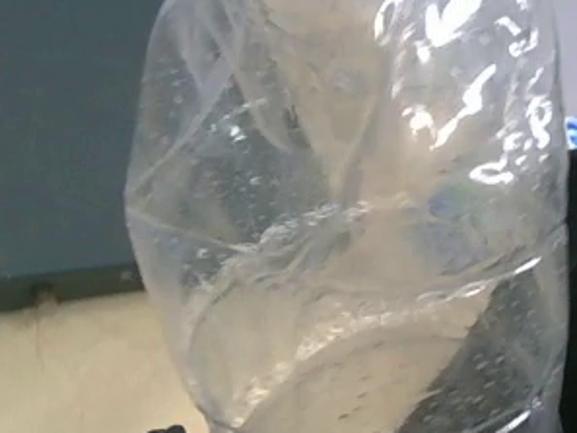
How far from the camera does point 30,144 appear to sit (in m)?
0.46

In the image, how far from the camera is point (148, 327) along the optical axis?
0.49m

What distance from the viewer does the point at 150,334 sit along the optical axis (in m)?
0.49

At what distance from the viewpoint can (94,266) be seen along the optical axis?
44.1 cm

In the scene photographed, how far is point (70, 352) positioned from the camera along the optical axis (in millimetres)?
455

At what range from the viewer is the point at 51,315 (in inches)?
18.17

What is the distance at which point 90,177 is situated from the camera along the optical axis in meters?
0.47

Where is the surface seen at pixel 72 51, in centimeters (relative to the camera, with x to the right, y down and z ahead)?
(-11.7, -9.1, 51.1)

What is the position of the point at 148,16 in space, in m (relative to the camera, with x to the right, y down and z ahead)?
(-0.084, -0.123, 0.564)

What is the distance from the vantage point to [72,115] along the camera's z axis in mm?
486

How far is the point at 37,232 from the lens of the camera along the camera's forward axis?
1.426 ft
